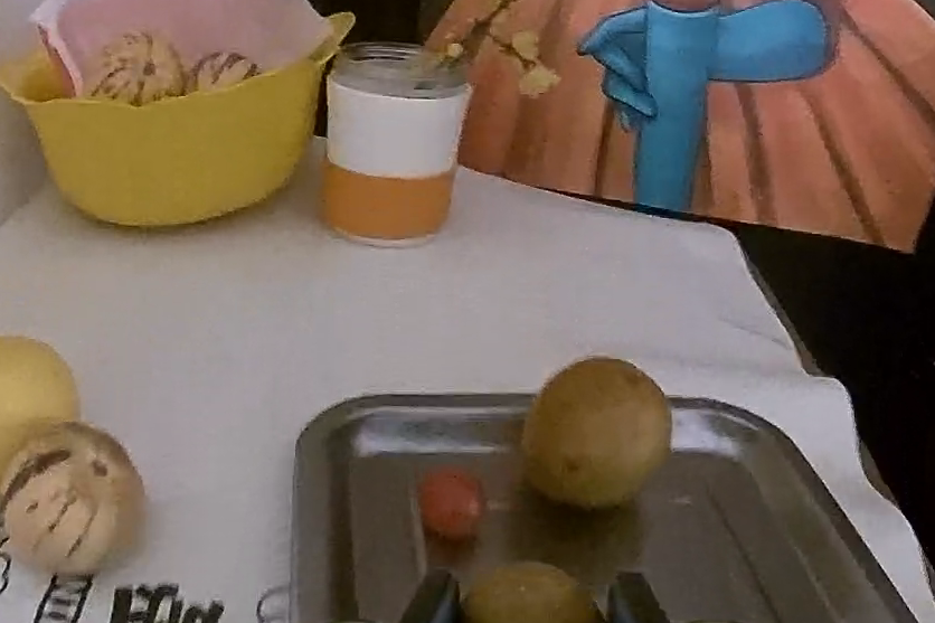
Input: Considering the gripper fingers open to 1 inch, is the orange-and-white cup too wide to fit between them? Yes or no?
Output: Yes.
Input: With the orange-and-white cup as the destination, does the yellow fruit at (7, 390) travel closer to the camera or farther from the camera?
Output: Farther.
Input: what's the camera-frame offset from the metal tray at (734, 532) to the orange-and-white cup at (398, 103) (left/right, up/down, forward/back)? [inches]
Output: Left by 5.9 inches, up by 8.3 inches, forward by 4.4 inches.
